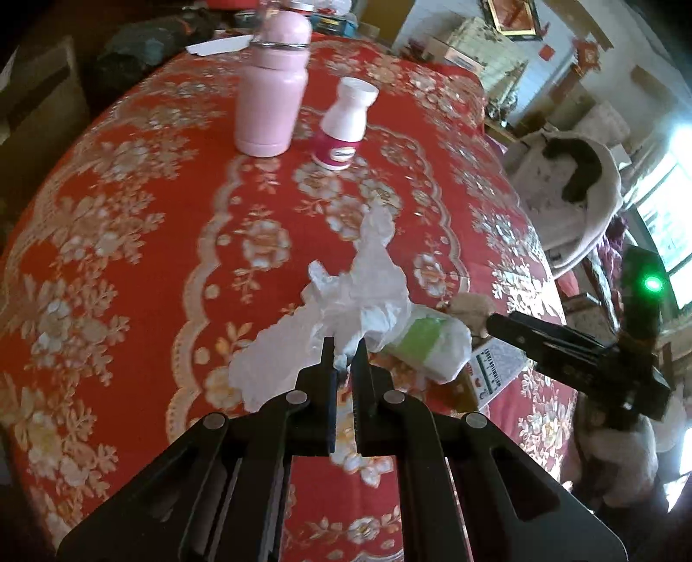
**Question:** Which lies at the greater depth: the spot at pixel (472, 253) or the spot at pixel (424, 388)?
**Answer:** spot at pixel (472, 253)

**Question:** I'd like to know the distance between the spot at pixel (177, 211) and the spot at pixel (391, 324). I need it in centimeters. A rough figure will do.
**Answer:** 21

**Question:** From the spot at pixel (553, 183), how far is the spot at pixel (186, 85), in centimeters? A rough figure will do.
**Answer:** 110

